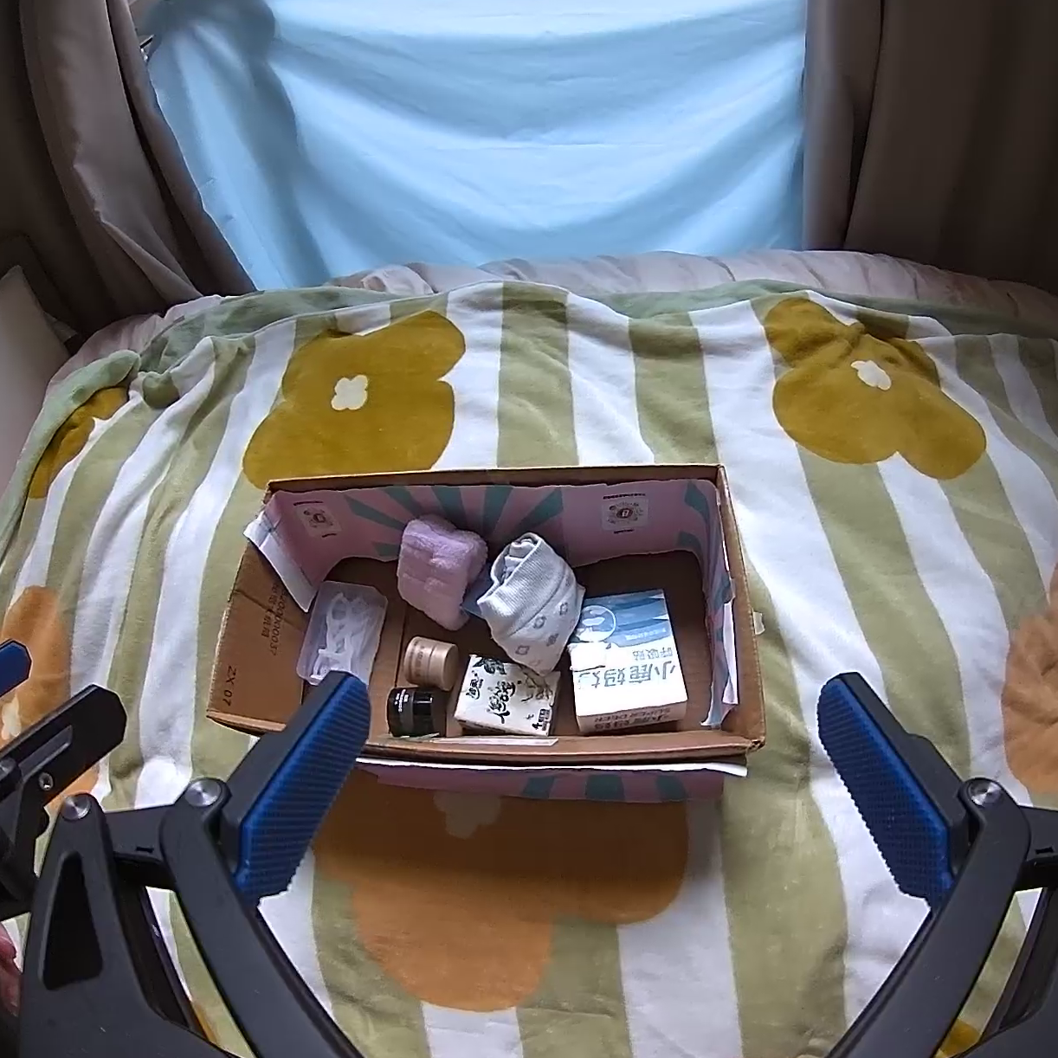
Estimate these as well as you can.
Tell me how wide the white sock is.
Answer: 5.6 cm.
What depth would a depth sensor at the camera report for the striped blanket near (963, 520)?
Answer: 39.4 cm.
